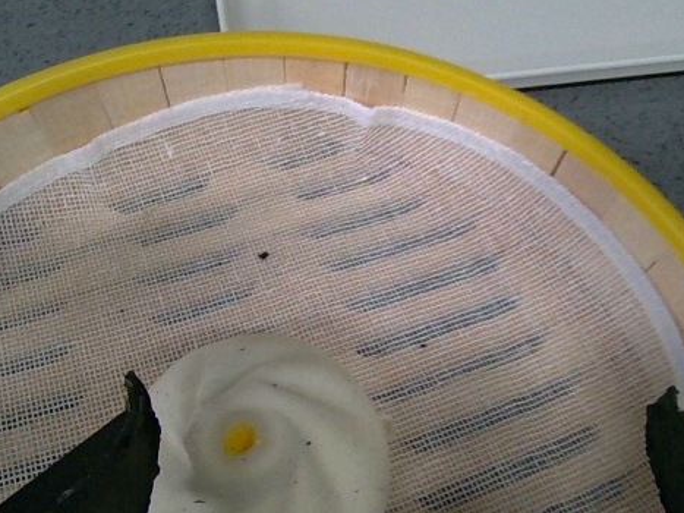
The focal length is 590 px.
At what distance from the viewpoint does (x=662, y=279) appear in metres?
0.140

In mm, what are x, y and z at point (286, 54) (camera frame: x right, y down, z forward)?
(-15, -55, 164)

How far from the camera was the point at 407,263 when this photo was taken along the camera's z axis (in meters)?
0.168

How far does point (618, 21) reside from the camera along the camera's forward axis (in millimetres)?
282

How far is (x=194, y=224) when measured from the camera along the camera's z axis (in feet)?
0.558

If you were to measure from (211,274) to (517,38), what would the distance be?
0.188 meters

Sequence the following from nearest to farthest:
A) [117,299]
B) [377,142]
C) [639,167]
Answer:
[117,299] < [377,142] < [639,167]

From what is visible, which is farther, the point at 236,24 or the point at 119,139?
the point at 236,24

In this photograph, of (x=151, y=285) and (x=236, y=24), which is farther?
(x=236, y=24)

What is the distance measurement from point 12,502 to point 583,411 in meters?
0.128

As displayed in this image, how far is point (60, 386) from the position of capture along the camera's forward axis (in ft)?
0.468

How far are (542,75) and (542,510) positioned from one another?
0.594 feet

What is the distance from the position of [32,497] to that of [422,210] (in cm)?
13.0

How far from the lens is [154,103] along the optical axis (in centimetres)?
16.7

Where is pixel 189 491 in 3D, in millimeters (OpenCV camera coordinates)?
(-27, 42, 101)

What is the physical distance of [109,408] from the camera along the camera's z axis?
0.141m

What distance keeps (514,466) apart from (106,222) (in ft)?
0.421

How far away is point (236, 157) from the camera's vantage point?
178mm

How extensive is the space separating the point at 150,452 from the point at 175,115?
0.358ft

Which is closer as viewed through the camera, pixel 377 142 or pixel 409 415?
pixel 409 415

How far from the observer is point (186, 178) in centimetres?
17.5

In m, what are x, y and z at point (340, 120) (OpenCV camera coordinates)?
(0.000, -0.040, 0.177)

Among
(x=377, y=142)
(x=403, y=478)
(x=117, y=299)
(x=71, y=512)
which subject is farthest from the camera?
(x=377, y=142)
